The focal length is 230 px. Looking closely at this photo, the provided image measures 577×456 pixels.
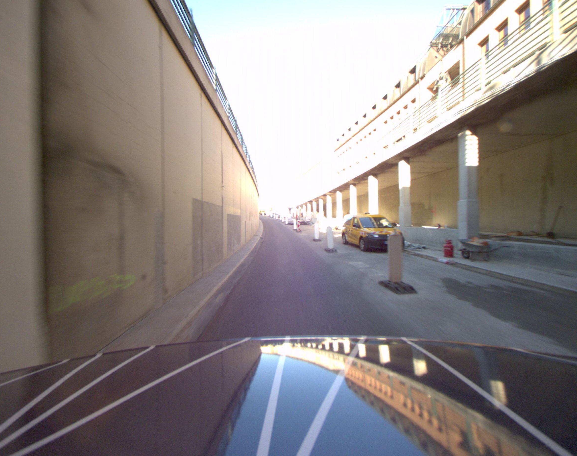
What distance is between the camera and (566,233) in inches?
358

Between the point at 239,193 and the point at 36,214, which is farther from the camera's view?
the point at 239,193

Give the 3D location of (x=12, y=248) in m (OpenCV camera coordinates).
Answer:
(-2.20, 0.16, 1.79)

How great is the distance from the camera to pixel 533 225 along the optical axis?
1029cm

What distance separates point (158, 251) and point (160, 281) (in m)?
0.54

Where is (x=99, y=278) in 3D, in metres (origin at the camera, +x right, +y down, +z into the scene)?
(-2.20, 0.59, 2.62)

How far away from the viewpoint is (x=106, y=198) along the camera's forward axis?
2.71m

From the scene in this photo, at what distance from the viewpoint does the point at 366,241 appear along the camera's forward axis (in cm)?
978

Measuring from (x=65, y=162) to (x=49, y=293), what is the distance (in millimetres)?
1252

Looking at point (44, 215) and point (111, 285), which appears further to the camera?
point (111, 285)

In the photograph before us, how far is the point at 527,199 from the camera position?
34.4 feet

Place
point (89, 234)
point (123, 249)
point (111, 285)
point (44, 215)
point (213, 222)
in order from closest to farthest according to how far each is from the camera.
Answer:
point (44, 215)
point (89, 234)
point (111, 285)
point (123, 249)
point (213, 222)

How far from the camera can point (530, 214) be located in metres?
10.4

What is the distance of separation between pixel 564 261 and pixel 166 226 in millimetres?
8928

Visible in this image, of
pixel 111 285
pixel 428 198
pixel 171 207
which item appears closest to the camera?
pixel 111 285

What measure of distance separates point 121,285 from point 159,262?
95 centimetres

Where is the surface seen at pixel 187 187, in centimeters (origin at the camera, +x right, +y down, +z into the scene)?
(-229, -92, 508)

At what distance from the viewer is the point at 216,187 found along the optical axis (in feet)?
24.1

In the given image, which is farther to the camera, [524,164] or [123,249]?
[524,164]

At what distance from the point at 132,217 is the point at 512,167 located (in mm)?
15690

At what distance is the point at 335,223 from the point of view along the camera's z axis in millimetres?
25617

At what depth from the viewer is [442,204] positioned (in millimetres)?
15896

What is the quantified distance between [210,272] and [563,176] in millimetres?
14107
